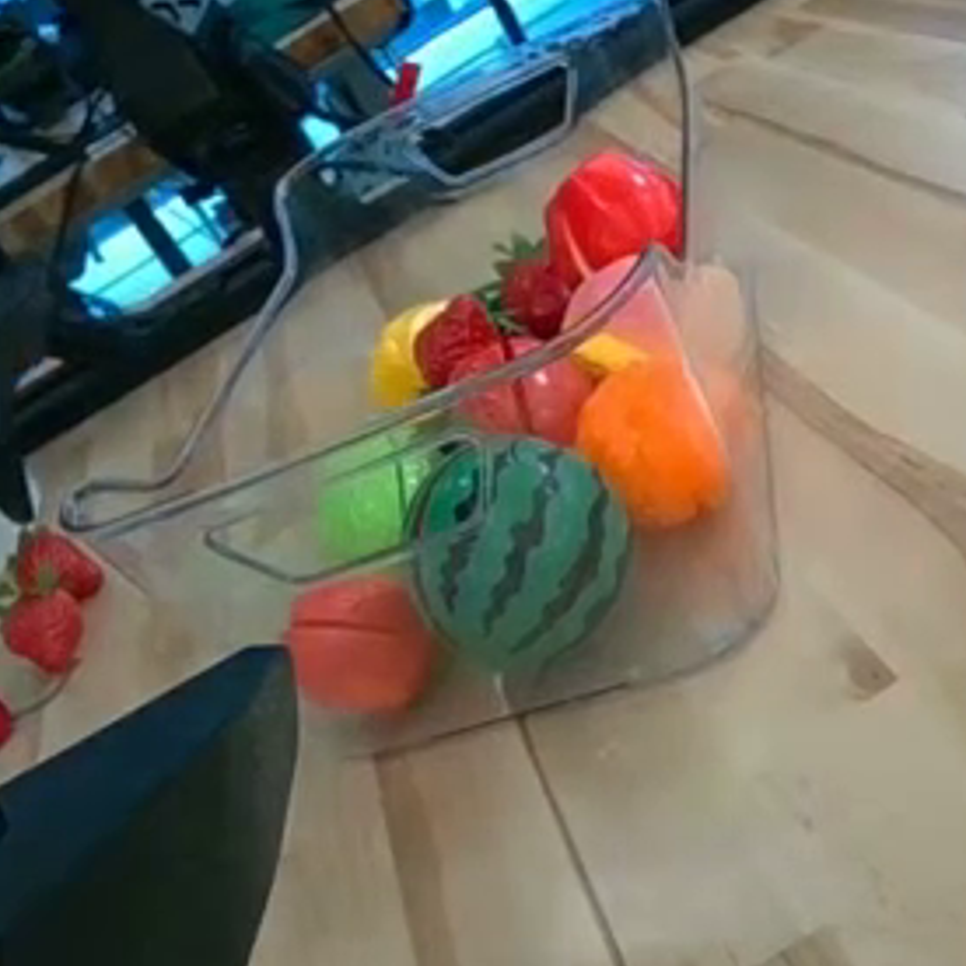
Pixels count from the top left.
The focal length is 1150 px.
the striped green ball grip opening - 5.4 cm
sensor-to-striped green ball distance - 28.7 cm
